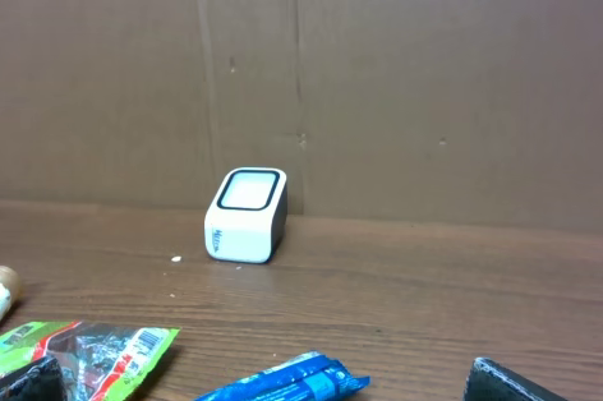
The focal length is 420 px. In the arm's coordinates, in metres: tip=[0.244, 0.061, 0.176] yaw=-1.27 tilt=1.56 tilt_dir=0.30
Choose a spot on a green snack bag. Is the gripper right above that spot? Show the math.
Green snack bag: pixel (107, 355)
Spot straight below the gripper: below the picture
Offset right in the picture ≈ -0.143 m
Offset up in the picture ≈ 0.197 m
Picture right, in the arm's axes = (cos(yaw), sin(yaw)) = (cos(-1.27), sin(-1.27)) = (0.296, -0.955)
Picture up, in the arm's axes = (-sin(yaw), cos(yaw)) = (0.955, 0.296)
Move = offset right · picture right + offset up · picture up = -0.143 · (0.296, -0.955) + 0.197 · (0.955, 0.296) = (0.146, 0.195) m
Target = tip + move = (0.244, 0.061) + (0.146, 0.195) = (0.390, 0.256) m
Distance to move = √(0.146² + 0.195²) = 0.244 m
Lined up (within 0.02 m)? 0.244 ≥ 0.02, so no
